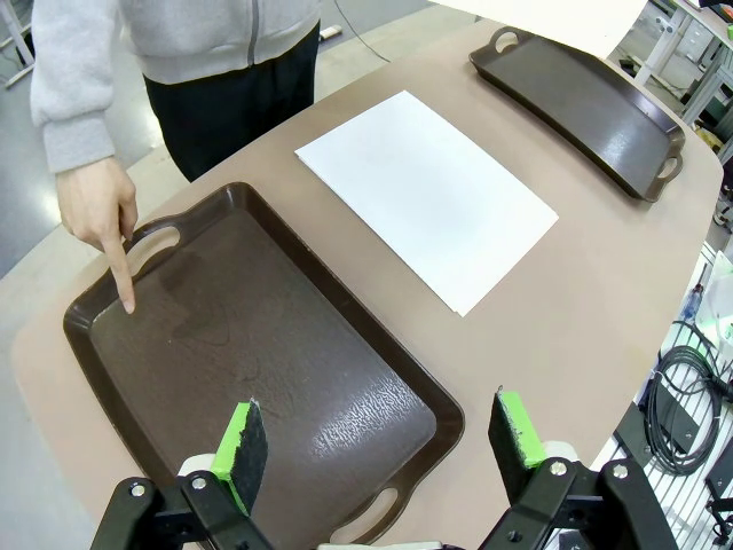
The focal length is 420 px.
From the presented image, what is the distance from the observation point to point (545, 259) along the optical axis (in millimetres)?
492

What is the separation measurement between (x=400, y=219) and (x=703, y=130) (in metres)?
2.474

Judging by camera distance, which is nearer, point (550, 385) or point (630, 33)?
point (550, 385)

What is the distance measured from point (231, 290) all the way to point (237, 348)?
6.8 centimetres

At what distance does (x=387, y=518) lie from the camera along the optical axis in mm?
337

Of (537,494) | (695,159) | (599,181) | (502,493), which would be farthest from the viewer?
(695,159)

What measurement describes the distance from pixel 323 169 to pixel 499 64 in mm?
397

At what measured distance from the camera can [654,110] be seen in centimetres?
62.0

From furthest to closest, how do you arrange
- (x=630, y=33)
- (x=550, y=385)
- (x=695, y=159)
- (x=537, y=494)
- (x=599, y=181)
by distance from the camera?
(x=630, y=33) → (x=695, y=159) → (x=599, y=181) → (x=550, y=385) → (x=537, y=494)

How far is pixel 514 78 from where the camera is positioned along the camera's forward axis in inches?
24.76

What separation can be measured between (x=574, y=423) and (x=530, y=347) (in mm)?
104

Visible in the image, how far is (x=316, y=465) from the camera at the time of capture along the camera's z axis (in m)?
0.379

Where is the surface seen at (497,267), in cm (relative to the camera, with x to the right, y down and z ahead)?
(16.5, -1.4, 48.3)

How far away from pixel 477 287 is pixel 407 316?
0.093m

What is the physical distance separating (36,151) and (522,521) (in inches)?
97.66

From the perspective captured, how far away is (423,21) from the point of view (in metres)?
2.196

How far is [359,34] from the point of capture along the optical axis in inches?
82.03

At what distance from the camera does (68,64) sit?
278mm

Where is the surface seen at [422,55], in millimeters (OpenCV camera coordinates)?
(105, -388, 642)

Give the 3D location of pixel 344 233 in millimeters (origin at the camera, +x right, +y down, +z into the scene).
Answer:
(-21, -55, 490)

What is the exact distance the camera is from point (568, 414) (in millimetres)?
414

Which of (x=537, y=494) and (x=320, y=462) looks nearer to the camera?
(x=537, y=494)
